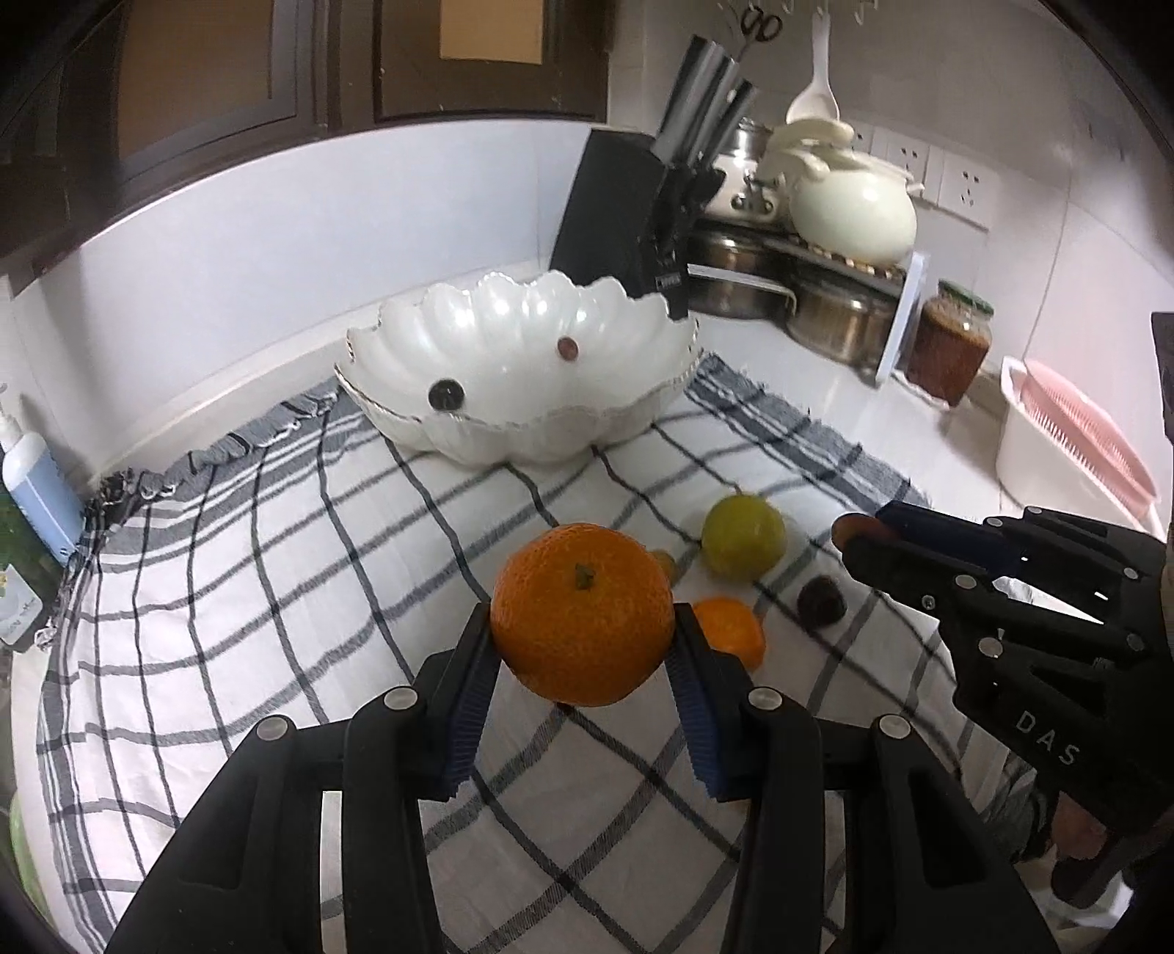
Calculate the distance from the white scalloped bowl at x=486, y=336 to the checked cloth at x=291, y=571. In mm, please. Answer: 290 mm
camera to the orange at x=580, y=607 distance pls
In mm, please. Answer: 94 mm
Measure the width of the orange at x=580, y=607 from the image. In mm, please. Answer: 43 mm
